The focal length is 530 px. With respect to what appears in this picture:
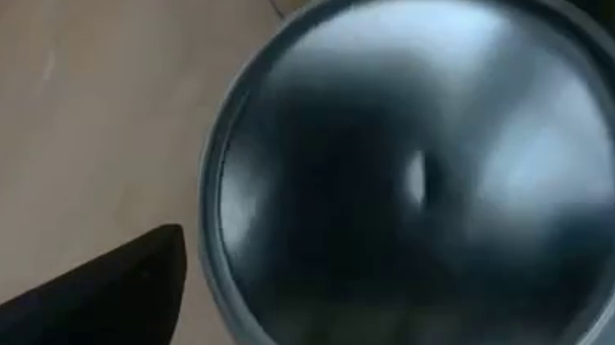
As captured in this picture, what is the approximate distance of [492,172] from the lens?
7.7cm

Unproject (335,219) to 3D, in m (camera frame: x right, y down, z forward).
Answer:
(0.004, 0.007, 0.082)

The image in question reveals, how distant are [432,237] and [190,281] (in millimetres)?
126

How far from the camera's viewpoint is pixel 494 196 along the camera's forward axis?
0.077 m

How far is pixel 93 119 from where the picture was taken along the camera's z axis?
0.596ft

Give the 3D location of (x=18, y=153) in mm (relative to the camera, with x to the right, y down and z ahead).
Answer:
(-98, -7, 182)

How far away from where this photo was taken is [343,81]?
3.13 inches

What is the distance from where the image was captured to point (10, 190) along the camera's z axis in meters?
0.183

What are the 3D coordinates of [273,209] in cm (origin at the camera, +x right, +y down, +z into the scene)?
(-0.5, 0.6, 8.3)

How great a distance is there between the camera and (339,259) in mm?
82

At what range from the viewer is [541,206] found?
0.251 feet

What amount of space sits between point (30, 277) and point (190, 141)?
0.239 feet

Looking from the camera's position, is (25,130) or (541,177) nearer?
(541,177)

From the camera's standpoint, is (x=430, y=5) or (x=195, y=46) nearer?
(x=430, y=5)

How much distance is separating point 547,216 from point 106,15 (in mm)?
158

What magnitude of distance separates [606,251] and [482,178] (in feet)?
0.065

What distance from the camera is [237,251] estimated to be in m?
0.084

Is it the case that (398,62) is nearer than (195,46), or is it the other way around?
(398,62)

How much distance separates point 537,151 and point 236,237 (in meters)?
0.048

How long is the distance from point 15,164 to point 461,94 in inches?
6.36

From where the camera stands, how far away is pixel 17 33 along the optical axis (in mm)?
179
